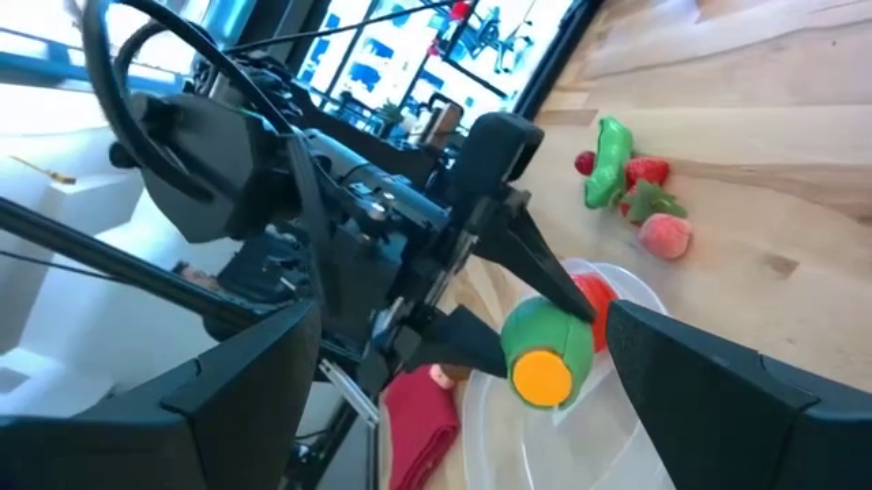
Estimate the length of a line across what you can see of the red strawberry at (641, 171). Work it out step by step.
Physical size ≈ 3.3 cm
Opposite edges: (625, 172), (669, 170)
Apparent size = sqrt((669 - 625)^2 + (172 - 170)^2) = 44 px
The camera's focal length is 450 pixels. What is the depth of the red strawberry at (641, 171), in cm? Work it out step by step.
Distance from the camera = focal length * physical size / apparent size = 450 * 3.3 / 44 = 33.8 cm
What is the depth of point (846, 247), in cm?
20.9
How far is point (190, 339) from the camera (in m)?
3.561
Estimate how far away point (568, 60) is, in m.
0.693
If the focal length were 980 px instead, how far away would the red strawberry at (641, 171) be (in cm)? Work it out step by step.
Distance from the camera = focal length * physical size / apparent size = 980 * 3.3 / 44 = 73.5 cm
